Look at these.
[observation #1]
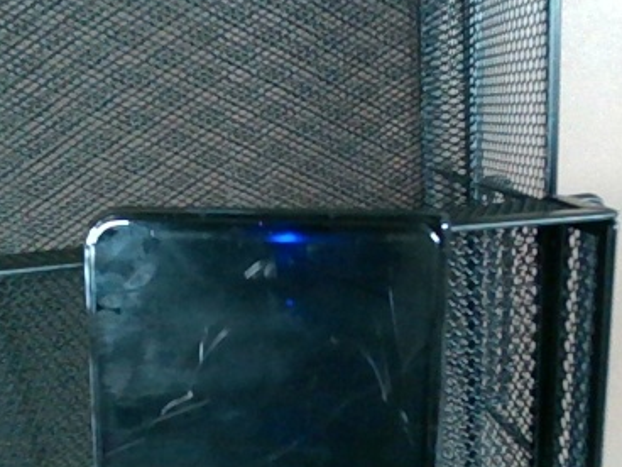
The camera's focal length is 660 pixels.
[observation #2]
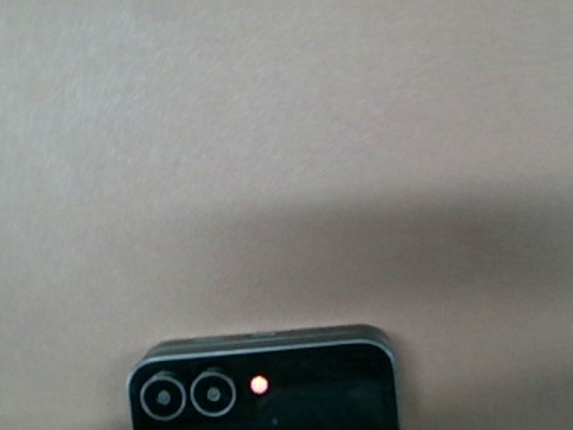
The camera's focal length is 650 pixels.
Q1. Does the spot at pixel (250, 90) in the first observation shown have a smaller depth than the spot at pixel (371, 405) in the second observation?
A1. no

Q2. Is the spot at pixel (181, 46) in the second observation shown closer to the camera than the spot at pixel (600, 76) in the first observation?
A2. yes

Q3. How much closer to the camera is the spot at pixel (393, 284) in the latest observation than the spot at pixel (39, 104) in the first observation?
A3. 3.7 inches

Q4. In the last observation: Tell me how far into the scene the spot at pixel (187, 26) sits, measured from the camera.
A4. roughly 7.1 inches

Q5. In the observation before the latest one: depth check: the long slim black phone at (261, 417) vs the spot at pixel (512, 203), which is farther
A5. the spot at pixel (512, 203)

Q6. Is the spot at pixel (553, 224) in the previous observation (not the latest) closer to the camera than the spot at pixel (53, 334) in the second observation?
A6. yes

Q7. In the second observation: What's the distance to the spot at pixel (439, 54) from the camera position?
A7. roughly 6.9 inches

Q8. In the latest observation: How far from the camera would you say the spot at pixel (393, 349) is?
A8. roughly 7.2 inches

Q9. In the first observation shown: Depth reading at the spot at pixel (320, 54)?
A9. roughly 11.3 inches

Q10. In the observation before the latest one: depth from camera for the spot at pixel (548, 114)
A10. roughly 7.2 inches

